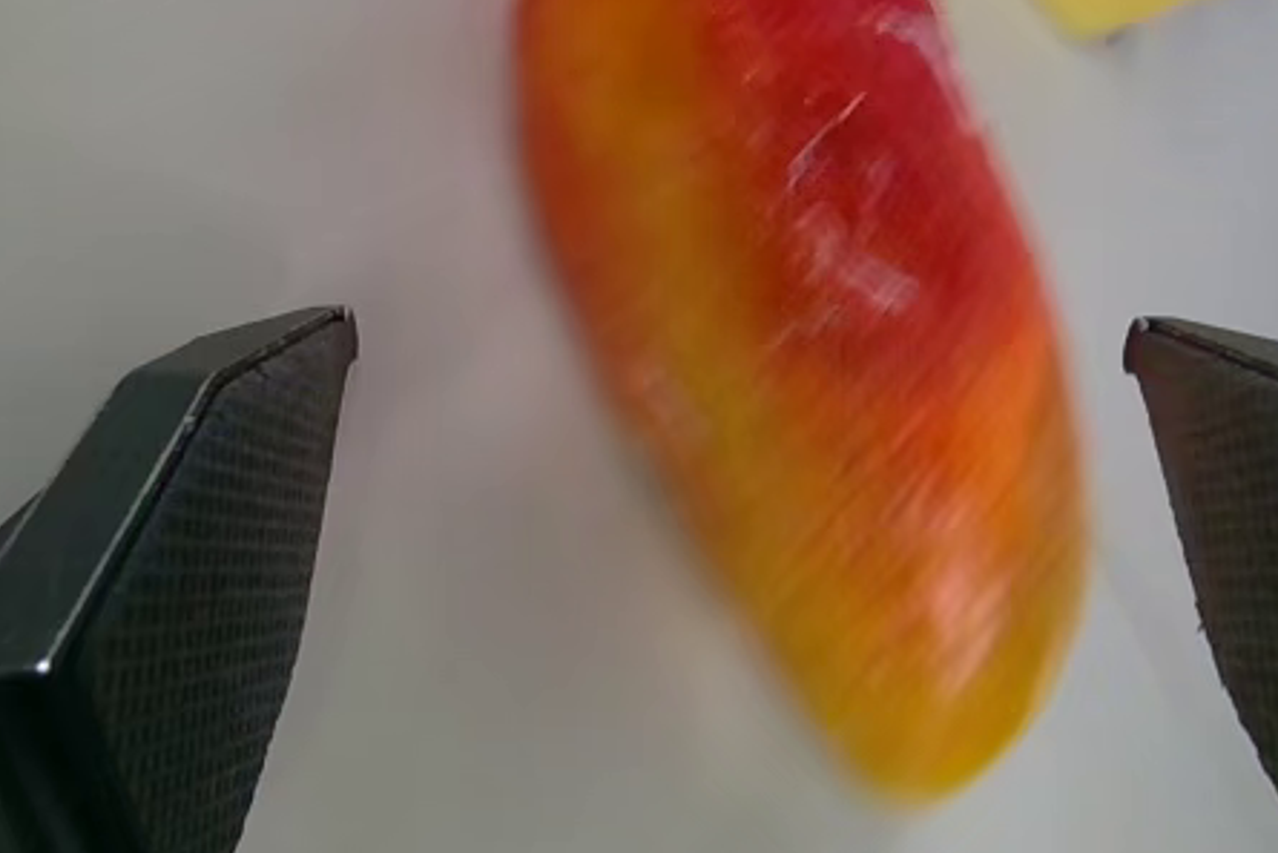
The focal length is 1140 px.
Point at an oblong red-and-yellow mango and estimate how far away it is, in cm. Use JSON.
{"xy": [831, 268], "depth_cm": 11.6}
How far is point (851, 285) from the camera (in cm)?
11.7
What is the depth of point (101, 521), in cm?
6.2
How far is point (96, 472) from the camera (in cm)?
6.5
